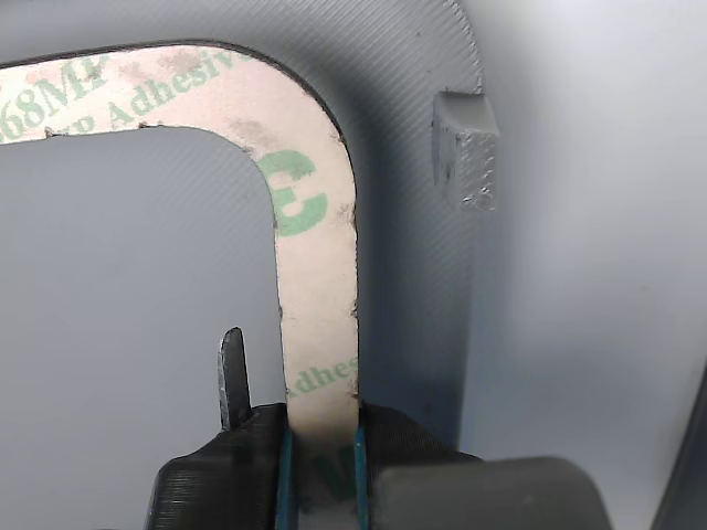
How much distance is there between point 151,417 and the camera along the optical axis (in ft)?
0.530

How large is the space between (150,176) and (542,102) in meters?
0.090

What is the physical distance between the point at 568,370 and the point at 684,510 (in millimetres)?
73

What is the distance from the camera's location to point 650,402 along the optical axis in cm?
20.7

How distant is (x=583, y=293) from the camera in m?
0.191

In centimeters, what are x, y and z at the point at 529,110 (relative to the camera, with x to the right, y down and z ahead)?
(3.8, -4.0, 16.9)

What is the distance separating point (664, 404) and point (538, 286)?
5.9cm

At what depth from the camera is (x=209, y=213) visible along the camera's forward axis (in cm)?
13.7

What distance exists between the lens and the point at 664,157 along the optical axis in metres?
0.172

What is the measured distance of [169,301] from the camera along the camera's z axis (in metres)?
0.147

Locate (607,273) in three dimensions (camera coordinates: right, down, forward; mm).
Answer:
(62, -2, 188)

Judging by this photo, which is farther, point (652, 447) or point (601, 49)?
point (652, 447)

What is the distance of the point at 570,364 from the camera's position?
0.202 m

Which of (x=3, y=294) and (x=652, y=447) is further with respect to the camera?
(x=652, y=447)

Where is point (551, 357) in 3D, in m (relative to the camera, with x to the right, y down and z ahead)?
(0.050, 0.020, 0.201)

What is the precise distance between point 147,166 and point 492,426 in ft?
0.418

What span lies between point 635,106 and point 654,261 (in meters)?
0.043

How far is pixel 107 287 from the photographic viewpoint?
14.6 cm

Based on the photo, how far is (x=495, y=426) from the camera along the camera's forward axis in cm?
21.3
